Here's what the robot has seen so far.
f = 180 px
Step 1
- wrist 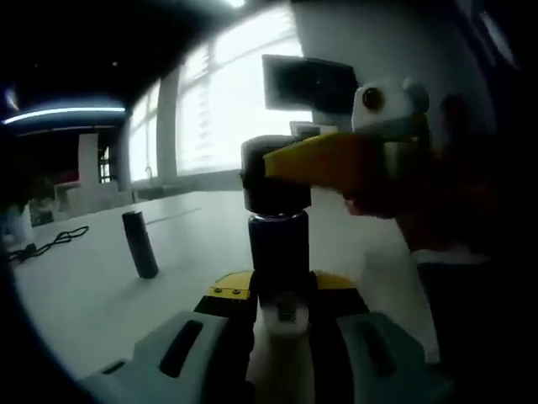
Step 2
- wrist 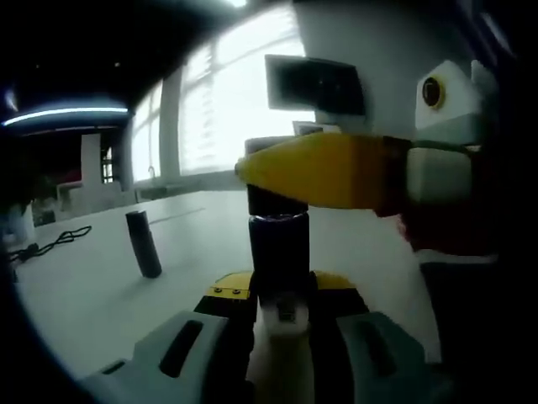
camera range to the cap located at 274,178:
6.3 centimetres
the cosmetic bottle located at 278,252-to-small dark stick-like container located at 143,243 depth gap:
6.8 centimetres
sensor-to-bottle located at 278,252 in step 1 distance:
9.0 centimetres
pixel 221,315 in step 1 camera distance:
6.2 centimetres
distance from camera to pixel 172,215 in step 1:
51.9 centimetres
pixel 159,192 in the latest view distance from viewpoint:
164.6 centimetres
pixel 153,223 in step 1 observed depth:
41.5 centimetres
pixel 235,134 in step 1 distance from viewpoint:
156.5 centimetres
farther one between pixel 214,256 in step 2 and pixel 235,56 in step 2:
Pixel 235,56 in step 2
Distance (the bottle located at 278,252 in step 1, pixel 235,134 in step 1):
162.2 centimetres
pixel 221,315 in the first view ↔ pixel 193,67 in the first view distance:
267.5 centimetres
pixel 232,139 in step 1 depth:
158.6 centimetres
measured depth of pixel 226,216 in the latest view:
46.1 centimetres
